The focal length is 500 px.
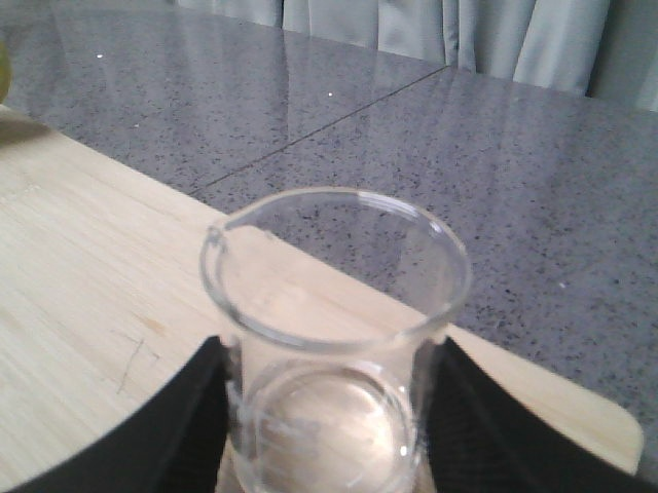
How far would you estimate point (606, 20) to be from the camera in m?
0.39

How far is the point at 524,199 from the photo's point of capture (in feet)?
0.86

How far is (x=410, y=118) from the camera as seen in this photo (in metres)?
0.36

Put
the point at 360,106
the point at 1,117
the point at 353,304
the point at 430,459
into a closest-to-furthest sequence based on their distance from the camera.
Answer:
the point at 430,459 → the point at 353,304 → the point at 1,117 → the point at 360,106

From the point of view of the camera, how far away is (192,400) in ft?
0.28

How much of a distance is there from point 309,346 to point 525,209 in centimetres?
19.2

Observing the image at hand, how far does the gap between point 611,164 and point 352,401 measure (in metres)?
0.26

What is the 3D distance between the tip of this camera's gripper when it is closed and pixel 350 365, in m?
0.004

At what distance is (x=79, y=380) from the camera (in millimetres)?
136

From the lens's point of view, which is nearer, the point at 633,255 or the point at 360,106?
the point at 633,255

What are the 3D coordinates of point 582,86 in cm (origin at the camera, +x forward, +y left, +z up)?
(41.1, -20.2, 12.0)

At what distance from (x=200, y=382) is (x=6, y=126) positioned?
0.811 ft

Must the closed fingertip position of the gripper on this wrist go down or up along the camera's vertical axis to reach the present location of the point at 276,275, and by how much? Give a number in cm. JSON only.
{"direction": "up", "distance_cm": 1.9}

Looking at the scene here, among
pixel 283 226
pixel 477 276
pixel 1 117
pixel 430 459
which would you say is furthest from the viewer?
pixel 1 117

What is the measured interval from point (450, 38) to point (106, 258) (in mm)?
378

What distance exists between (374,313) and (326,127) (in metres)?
0.20

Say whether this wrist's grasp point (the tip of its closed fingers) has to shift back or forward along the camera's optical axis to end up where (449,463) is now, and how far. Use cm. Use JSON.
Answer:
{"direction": "back", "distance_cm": 2.2}

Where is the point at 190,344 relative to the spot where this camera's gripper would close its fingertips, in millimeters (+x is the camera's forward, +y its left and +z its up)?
(31, 42, 0)

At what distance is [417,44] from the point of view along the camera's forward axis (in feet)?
1.56

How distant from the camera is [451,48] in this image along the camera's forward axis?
45.8 cm

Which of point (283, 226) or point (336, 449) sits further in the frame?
point (283, 226)

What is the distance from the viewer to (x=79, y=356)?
0.14 meters

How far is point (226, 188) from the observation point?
26.2 centimetres

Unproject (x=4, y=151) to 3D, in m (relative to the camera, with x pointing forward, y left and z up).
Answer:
(0.244, 0.158, 0.040)

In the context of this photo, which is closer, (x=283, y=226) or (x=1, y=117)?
(x=283, y=226)

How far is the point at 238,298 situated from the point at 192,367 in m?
0.02

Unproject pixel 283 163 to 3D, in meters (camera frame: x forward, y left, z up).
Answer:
(0.289, 0.029, 0.041)
